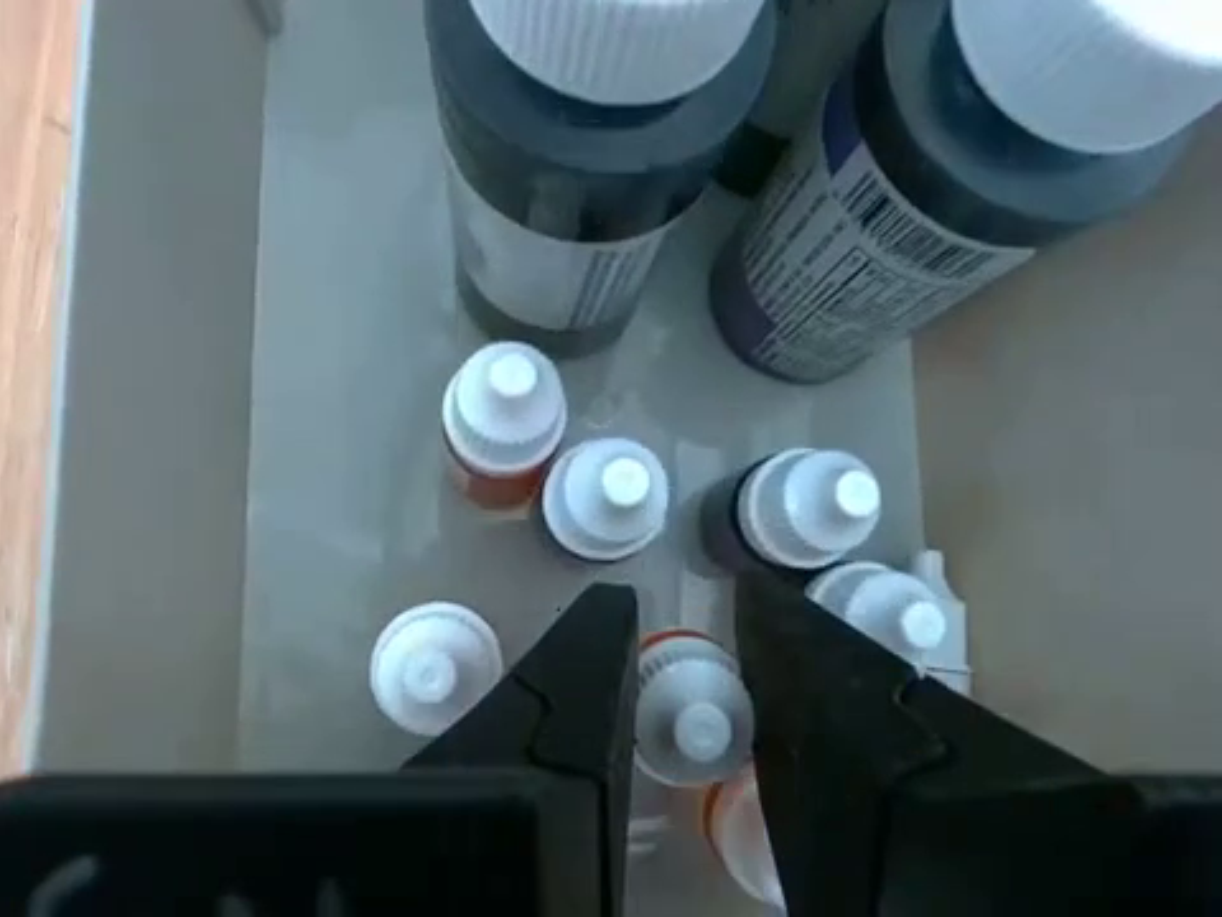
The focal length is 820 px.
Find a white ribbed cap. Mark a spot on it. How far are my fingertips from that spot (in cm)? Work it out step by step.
Where the fingertips would meet: pixel (684, 604), depth ≈ 10.9 cm
White ribbed cap: pixel (434, 663), depth ≈ 10.3 cm
Forward = object depth - fingertip depth = 10.3 - 10.9 = -0.6 cm
Right of the fingertips ≈ -3.2 cm
Down from the fingertips ≈ 0.7 cm
Straight-line distance = √(forward² + right² + down²) = √((-0.6)² + (-3.2)² + 0.7²) = 3.3 cm
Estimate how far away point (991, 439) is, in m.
0.139
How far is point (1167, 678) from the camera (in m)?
0.105
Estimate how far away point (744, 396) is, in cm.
15.6
